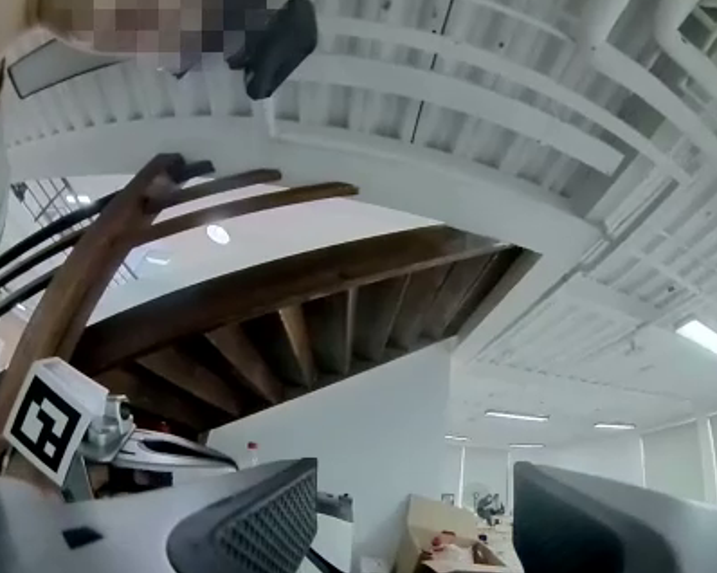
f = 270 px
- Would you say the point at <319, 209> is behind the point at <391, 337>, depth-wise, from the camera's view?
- Nope
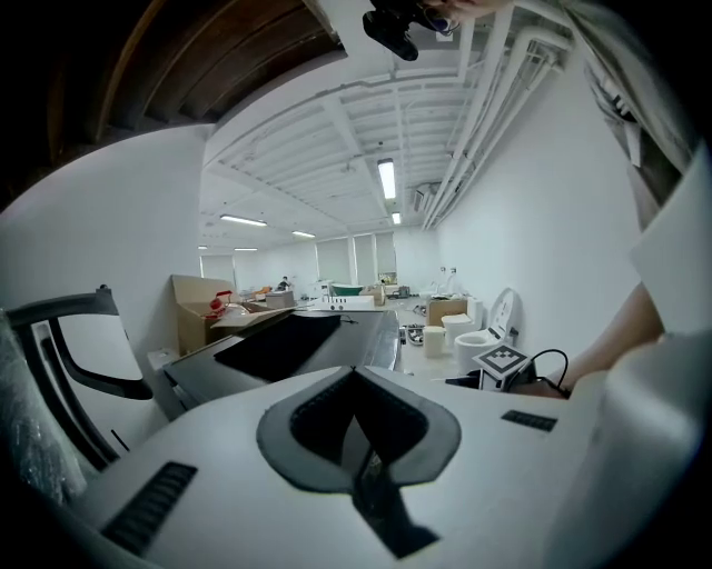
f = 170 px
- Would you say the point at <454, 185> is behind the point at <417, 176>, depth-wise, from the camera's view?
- Nope
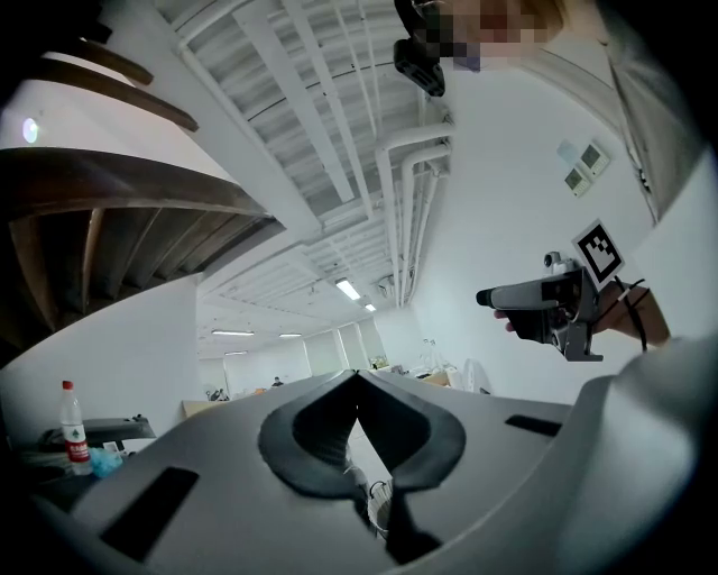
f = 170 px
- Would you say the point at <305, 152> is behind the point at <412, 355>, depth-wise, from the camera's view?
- Nope
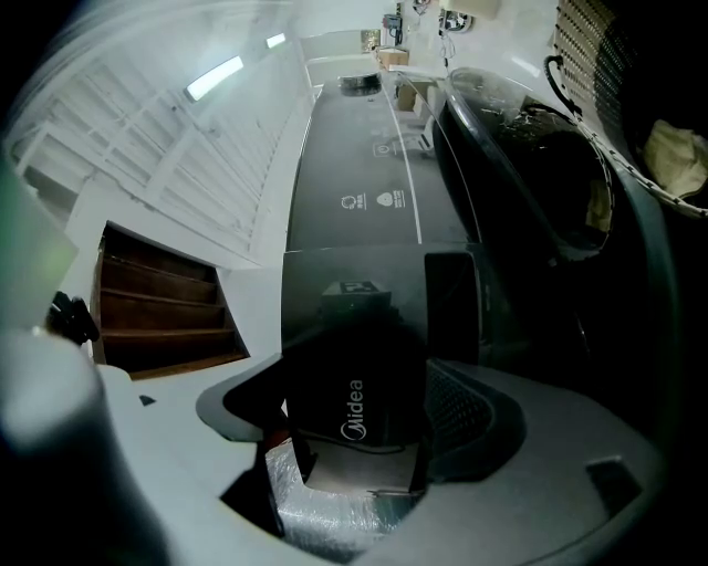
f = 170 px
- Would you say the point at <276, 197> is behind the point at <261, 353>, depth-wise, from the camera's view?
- Yep
